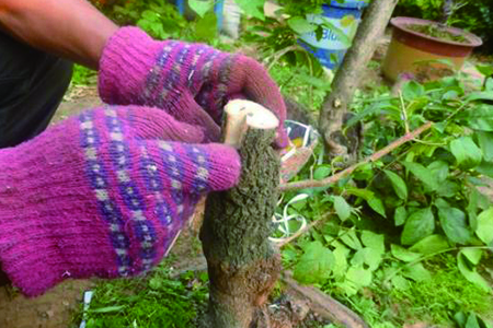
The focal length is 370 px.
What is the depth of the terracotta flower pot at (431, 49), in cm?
126.4
